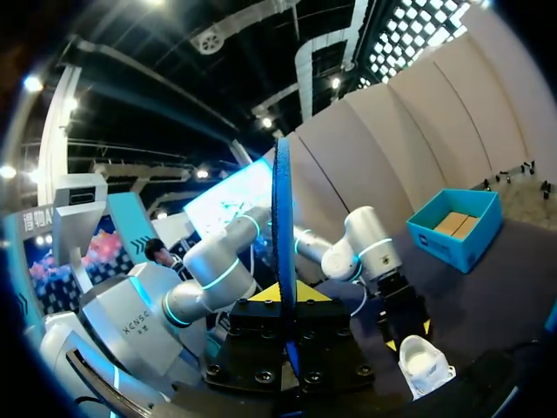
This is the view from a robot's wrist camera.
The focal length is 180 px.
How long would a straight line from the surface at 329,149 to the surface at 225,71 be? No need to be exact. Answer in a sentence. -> The segment joining the surface at 329,149 and the surface at 225,71 has a length of 358 centimetres.
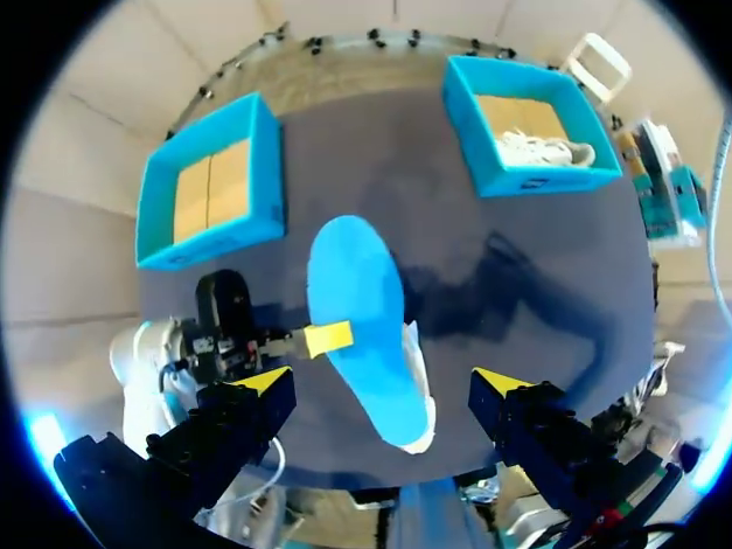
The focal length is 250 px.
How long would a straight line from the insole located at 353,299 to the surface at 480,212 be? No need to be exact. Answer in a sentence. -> The segment joining the insole located at 353,299 and the surface at 480,212 has a length of 37 centimetres.
